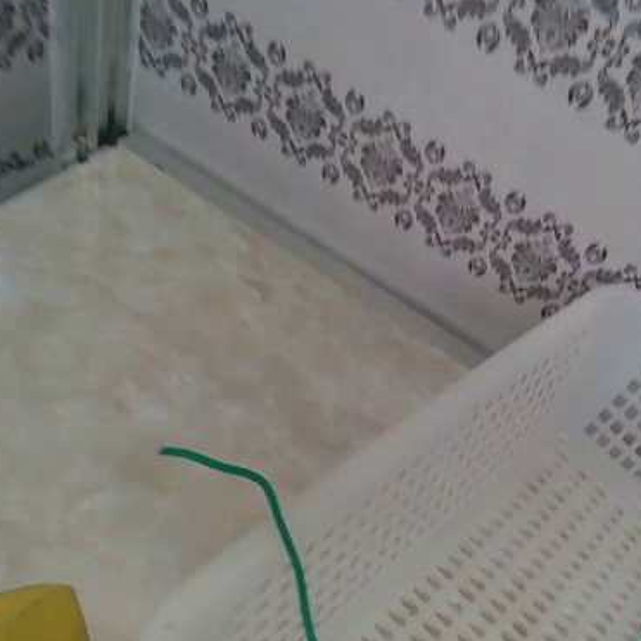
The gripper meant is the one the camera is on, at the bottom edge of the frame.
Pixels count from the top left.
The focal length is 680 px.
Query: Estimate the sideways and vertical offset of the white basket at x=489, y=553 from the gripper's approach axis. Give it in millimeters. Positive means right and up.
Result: (36, -178)
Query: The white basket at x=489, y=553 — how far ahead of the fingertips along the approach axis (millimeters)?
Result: 223
